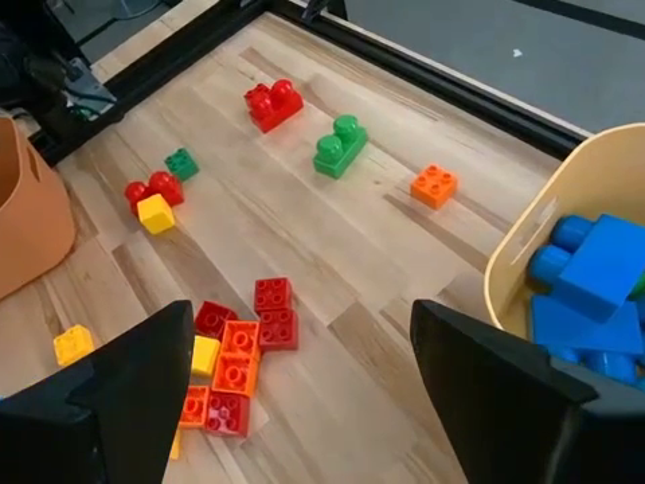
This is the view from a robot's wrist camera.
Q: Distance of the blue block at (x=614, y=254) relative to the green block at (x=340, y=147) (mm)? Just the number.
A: 258
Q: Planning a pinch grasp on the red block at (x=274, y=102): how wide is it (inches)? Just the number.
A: 2.4
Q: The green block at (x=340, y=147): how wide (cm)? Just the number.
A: 4.1
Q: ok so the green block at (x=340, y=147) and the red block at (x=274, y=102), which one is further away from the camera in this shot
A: red block
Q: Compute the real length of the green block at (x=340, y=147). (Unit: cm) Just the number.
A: 6.6
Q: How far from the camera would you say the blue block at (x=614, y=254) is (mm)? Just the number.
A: 292
